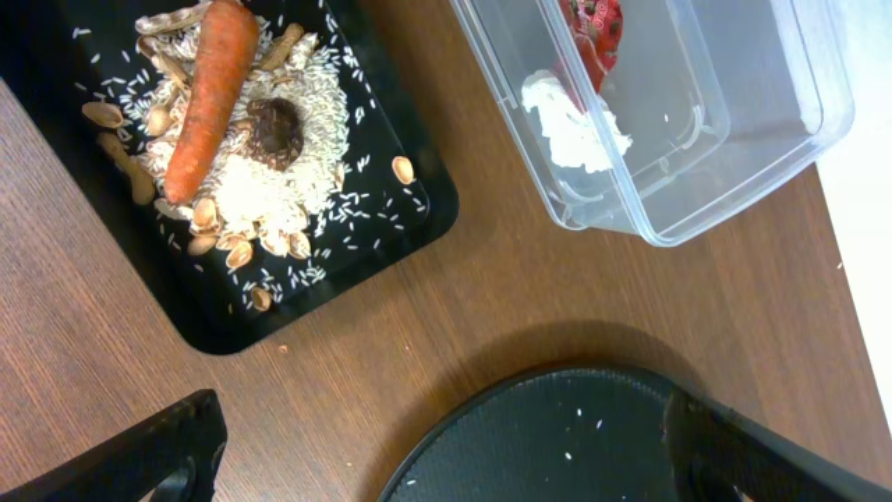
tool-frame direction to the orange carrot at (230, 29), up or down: up
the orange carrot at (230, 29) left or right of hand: left
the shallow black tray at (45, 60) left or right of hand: left
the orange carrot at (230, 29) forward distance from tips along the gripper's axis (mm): 218
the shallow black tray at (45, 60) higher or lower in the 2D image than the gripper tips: higher
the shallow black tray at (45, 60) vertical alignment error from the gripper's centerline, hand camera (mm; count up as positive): +58
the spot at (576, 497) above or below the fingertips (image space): below
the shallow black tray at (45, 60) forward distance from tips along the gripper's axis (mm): 211
